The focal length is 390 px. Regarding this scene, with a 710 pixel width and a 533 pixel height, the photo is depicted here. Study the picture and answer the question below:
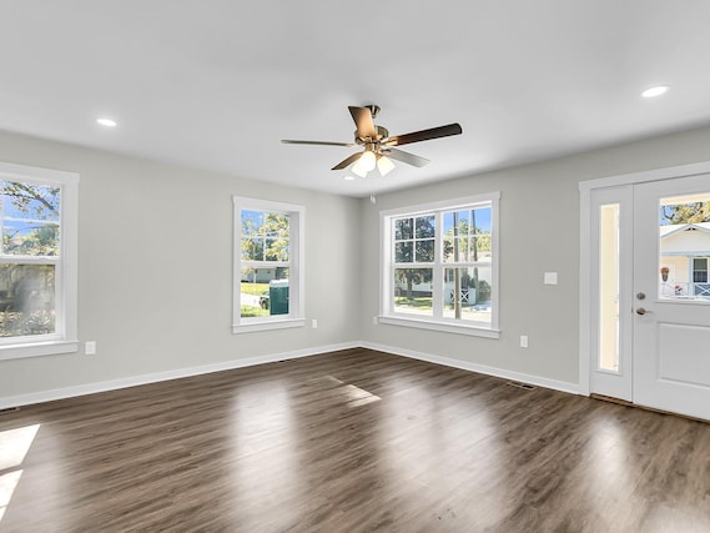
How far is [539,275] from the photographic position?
4.35m

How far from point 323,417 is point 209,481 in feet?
3.88

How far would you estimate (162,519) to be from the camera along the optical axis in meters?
1.98

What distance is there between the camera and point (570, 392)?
402 centimetres

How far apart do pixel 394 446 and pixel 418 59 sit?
2562 mm

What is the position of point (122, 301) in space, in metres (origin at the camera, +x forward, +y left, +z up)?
(4.20, 2.48, -0.37)

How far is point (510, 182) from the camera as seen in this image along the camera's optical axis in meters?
4.60

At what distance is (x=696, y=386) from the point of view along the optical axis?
10.8 ft

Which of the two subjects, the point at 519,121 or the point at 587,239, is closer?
the point at 519,121

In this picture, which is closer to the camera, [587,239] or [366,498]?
[366,498]

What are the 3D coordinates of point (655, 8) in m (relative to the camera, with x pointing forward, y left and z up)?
(1.80, -1.40, 1.20)

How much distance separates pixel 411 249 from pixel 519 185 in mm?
1914

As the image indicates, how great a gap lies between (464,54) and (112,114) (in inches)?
105

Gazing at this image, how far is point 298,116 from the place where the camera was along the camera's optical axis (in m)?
3.10

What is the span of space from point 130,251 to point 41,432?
74.3 inches

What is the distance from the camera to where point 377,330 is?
6278 millimetres

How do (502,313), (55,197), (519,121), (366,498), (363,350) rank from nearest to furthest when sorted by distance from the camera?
(366,498) → (519,121) → (55,197) → (502,313) → (363,350)

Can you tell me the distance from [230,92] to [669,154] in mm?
3741

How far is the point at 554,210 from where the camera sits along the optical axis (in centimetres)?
422

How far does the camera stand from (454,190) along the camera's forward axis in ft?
17.0

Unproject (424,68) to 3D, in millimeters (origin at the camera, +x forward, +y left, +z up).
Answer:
(2368, -426, 1206)

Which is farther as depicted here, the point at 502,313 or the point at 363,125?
the point at 502,313

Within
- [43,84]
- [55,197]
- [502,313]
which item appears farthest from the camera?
[502,313]
